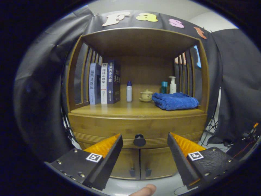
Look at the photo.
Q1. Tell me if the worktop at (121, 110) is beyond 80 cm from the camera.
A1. No

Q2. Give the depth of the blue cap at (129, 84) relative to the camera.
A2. Around 52.5 cm

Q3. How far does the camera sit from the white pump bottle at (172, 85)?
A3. Around 52.6 cm

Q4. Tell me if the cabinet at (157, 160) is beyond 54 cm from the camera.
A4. No

